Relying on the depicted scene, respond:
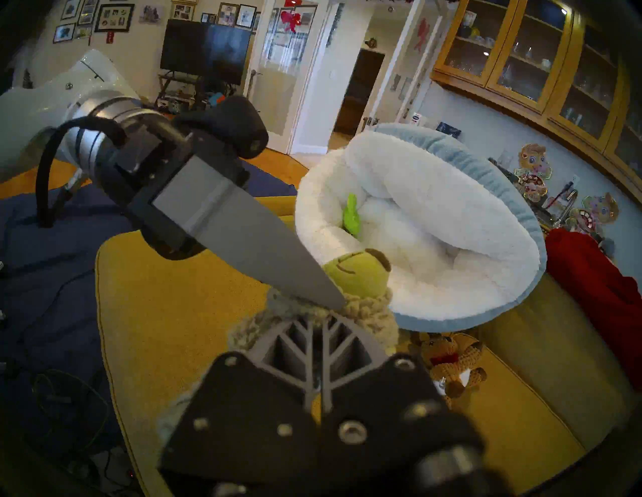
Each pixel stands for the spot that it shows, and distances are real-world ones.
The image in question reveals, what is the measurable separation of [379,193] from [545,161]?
1.713 meters

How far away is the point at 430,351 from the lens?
17.38 inches

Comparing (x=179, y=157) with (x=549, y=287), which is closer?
(x=179, y=157)

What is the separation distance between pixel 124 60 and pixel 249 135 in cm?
504.4

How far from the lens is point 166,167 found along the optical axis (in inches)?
3.50

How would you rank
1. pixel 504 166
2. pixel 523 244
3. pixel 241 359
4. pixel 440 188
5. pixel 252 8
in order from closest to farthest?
pixel 241 359
pixel 523 244
pixel 440 188
pixel 504 166
pixel 252 8

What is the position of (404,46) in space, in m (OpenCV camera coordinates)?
(0.554, -1.263, 1.347)

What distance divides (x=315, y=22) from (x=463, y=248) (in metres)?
3.490

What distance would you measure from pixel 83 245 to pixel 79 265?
160mm

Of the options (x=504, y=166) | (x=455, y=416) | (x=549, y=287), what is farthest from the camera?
(x=504, y=166)

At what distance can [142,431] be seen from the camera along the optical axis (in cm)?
24.7

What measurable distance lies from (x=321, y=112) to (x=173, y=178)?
3851 millimetres

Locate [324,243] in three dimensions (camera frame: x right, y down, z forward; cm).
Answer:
(1.6, -0.5, 47.3)

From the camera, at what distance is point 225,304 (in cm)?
41.9

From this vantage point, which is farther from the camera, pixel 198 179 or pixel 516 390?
pixel 516 390

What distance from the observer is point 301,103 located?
3.097 m

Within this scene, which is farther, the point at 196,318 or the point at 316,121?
the point at 316,121

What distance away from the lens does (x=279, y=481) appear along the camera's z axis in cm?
3.7

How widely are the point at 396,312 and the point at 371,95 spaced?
4.724 m

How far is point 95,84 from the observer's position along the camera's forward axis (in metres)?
0.153

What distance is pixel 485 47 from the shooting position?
1.309 metres

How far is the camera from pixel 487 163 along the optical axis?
362 mm

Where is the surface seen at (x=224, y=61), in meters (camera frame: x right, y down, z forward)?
(-1.406, -2.832, 3.349)
